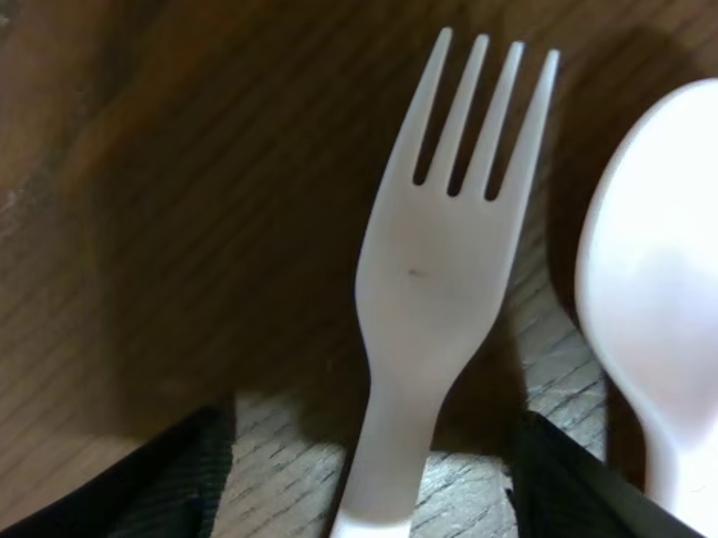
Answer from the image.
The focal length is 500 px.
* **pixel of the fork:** (440,256)
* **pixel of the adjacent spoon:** (685,285)
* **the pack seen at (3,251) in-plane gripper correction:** Not visible
